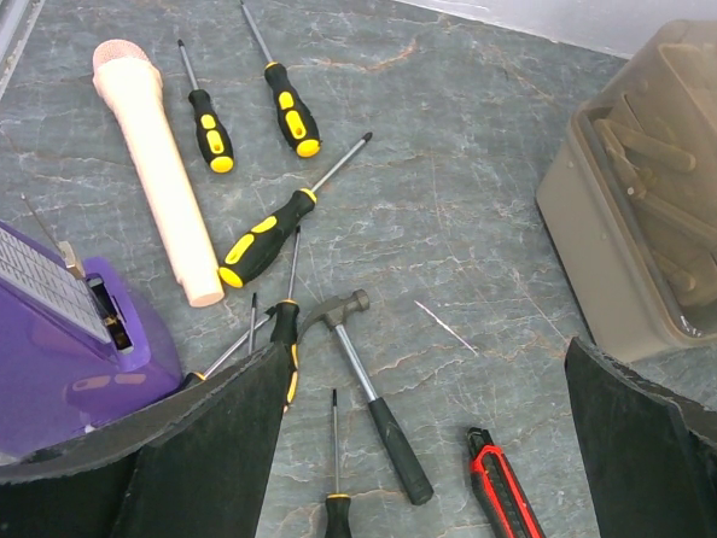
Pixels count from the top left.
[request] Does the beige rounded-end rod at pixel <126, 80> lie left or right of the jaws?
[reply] Left.
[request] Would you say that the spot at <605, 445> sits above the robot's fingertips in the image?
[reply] No.
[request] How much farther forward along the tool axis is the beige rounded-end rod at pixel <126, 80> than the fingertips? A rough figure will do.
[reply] 30 centimetres.
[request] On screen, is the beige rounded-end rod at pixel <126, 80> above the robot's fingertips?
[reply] Yes.
